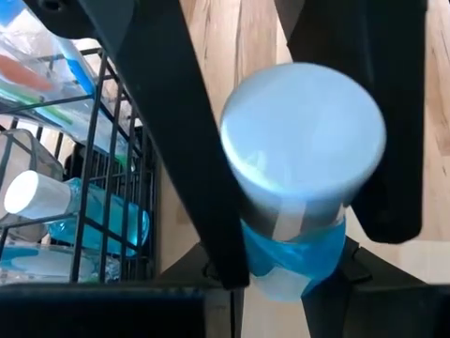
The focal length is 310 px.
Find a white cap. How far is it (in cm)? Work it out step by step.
Location: (37, 195)
Edge pixels: (29, 217), (46, 176)
Size in the image = √((46 − 29)² + (217 − 176)²) = 44 px
Real size ≈ 2.1 cm
Distance from the camera = focal length × real size ÷ size in the image = 310 × 2.1 ÷ 44 = 14.8 cm
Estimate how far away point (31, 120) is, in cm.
18.0
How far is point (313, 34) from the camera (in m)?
0.07
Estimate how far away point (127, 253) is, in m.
0.20
